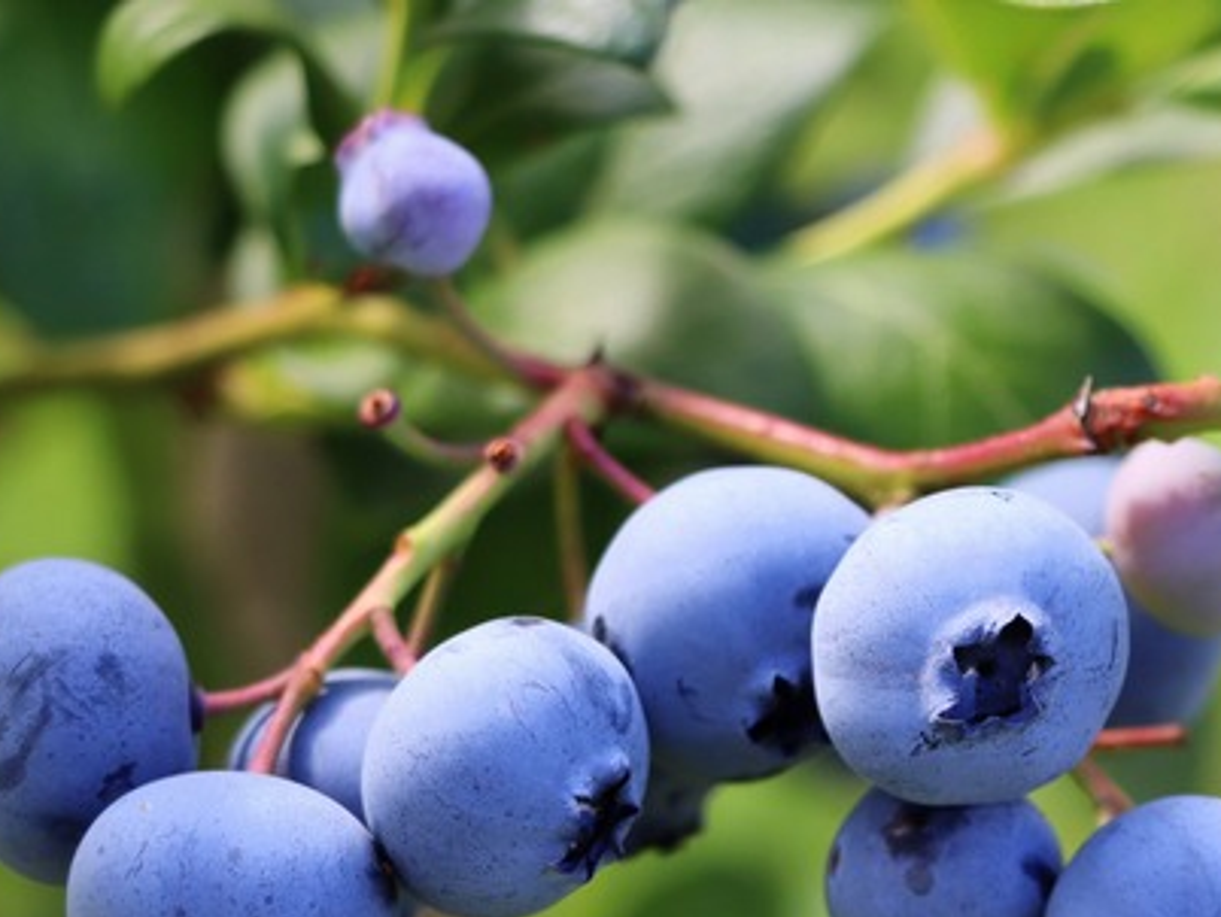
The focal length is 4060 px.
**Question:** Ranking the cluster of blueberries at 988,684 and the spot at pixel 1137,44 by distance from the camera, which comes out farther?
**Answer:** spot at pixel 1137,44

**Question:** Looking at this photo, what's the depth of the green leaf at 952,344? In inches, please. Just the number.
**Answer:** 9.1

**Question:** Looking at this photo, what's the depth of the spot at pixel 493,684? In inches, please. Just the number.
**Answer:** 7.1

